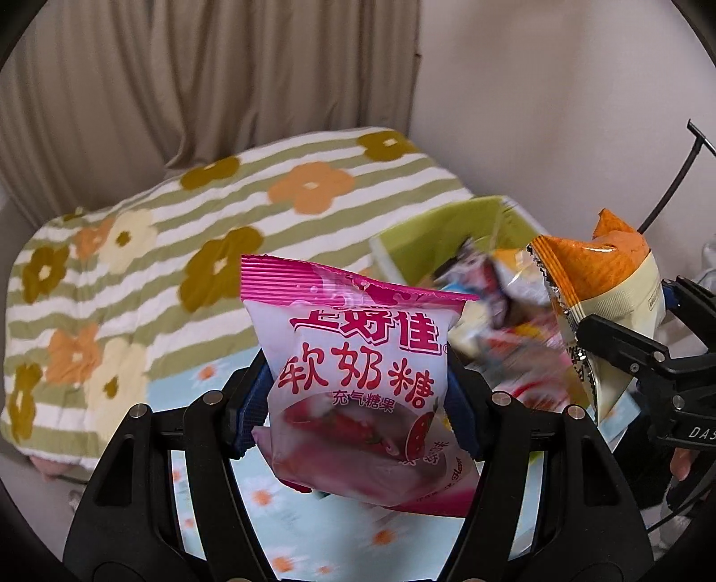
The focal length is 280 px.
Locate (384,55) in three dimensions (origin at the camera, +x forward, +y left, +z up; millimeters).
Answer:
(994, -123, 1036)

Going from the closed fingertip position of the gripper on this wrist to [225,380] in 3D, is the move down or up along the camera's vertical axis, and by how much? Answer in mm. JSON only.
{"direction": "down", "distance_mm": 114}

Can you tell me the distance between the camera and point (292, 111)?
3.617 ft

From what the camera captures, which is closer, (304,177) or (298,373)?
(298,373)

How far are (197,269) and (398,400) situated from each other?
753 mm

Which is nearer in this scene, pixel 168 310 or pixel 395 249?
pixel 395 249

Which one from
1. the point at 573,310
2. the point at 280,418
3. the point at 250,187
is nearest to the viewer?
the point at 280,418

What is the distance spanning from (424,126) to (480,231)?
1023 millimetres

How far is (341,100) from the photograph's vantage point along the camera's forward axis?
1174 millimetres

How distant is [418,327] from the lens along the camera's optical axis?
0.097 metres

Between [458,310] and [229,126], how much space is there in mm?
1300

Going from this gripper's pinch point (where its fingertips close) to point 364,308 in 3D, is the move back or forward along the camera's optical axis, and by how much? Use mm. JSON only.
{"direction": "back", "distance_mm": 32}

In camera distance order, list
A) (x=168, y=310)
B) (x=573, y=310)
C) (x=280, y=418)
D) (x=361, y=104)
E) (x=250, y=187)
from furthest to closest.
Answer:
(x=361, y=104) → (x=250, y=187) → (x=168, y=310) → (x=573, y=310) → (x=280, y=418)

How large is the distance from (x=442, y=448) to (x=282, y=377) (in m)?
0.062

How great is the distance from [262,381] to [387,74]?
142.4 centimetres

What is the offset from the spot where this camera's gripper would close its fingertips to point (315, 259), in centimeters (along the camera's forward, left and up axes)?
(58.0, 11.1, 7.5)

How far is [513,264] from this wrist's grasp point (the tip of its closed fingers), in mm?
286

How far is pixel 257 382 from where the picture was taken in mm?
81

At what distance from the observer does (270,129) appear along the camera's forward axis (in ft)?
3.704

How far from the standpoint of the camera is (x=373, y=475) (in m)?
0.071

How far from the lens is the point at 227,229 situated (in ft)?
2.507

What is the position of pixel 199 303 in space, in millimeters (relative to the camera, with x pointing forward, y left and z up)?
(602, 396, -69)

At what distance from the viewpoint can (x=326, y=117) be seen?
121.8 cm

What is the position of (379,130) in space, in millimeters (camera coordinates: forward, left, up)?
(1157, -96, 671)

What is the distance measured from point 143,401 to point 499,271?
0.740m

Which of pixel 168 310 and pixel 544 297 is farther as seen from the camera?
pixel 168 310

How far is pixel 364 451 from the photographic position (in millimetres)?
74
